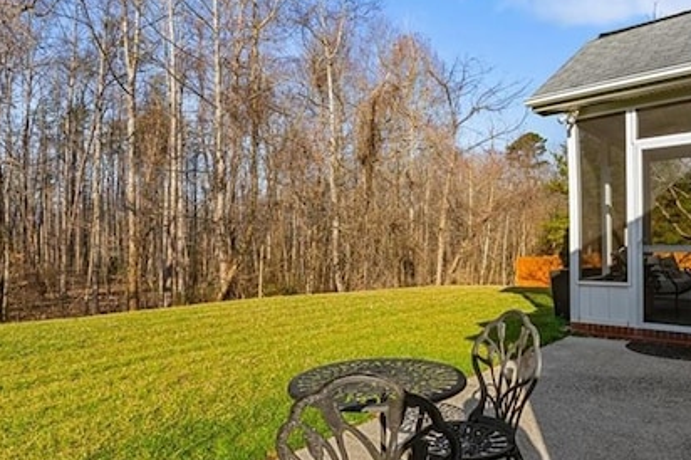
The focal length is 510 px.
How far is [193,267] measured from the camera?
47.5ft

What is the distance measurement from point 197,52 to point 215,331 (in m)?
8.34

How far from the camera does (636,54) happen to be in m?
5.76

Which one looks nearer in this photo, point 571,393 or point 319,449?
point 319,449

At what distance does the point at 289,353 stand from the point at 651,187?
14.7ft

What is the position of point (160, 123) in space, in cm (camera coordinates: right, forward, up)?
(-471, 1378, 271)

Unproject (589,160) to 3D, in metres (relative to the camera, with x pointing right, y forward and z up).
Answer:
(2.98, 6.08, 0.84)

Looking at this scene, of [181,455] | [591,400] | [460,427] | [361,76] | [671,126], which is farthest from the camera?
[361,76]

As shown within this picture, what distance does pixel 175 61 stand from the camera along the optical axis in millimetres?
12856

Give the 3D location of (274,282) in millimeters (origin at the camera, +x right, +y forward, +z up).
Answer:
(-1898, 14107, -1456)

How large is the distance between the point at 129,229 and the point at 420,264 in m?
7.83

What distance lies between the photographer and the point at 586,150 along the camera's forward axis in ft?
20.0

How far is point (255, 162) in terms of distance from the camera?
43.4 ft

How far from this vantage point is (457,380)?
2.22 metres

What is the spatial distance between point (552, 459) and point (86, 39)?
48.0 ft

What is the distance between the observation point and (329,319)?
7699 mm

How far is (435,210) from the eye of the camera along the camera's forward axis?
1550cm

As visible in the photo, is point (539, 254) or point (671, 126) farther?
point (539, 254)

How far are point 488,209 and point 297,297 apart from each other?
7785 millimetres

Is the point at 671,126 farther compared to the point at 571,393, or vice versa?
the point at 671,126

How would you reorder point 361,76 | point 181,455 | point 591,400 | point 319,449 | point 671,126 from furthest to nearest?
1. point 361,76
2. point 671,126
3. point 591,400
4. point 181,455
5. point 319,449

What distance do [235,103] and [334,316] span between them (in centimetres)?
693

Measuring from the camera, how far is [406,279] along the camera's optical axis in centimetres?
1494
